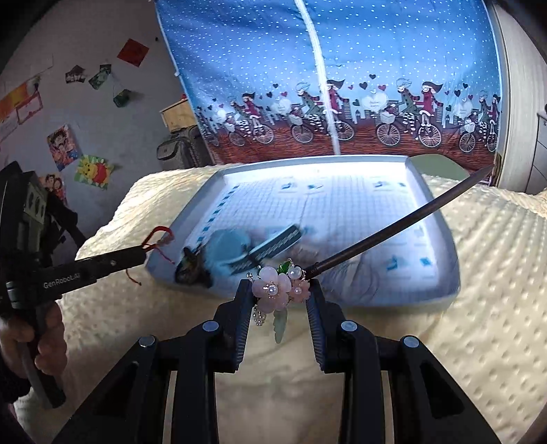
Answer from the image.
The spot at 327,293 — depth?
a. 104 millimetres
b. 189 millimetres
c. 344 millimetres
b.
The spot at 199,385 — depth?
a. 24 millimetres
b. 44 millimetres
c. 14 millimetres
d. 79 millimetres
b.
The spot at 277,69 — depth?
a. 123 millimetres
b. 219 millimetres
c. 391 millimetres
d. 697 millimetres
d.
